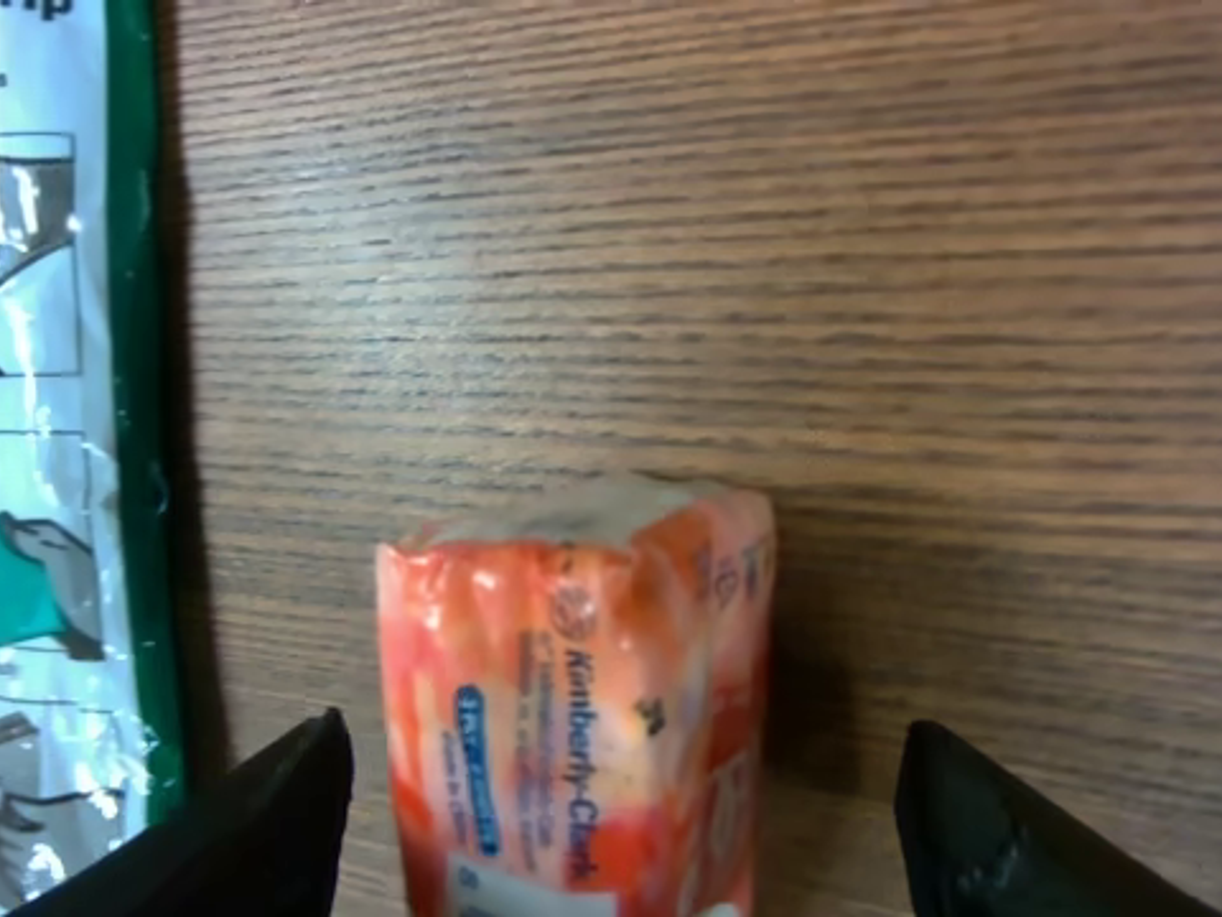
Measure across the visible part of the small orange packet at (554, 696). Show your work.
Actual size ≈ 4.1 cm
Endpoints: (385, 696), (765, 696)
Size in pixels = 765 - 385 = 380 px
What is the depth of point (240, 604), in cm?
14.1
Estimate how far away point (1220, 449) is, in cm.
9.3
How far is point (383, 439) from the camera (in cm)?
12.9
